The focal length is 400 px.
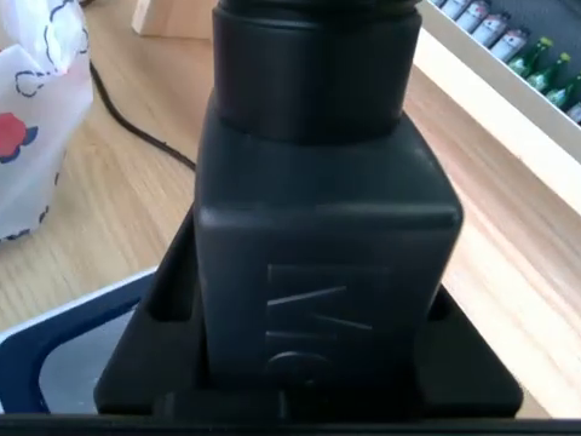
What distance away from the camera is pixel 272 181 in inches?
2.31

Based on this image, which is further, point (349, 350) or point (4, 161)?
point (4, 161)

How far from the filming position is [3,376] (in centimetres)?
12.9

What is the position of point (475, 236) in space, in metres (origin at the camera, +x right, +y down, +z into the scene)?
(0.169, 0.017, 0.380)

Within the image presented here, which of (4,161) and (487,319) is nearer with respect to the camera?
(4,161)

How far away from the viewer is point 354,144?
0.066 meters

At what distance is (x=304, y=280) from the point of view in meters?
0.061

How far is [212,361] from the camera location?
71 mm

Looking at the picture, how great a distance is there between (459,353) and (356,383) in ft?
0.067

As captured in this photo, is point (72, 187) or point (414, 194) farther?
point (72, 187)

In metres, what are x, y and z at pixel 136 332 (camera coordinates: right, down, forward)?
(-0.030, 0.022, 0.075)

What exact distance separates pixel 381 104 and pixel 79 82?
0.705 ft

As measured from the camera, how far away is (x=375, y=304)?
0.212 feet

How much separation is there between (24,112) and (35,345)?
127 mm

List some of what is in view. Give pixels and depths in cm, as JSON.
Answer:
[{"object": "bottle", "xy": [318, 230], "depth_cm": 5.6}, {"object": "scanner", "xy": [15, 371], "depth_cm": 13.2}]

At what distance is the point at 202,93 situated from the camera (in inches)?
16.21

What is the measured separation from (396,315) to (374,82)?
1.46 inches

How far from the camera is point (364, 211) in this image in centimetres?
5.6
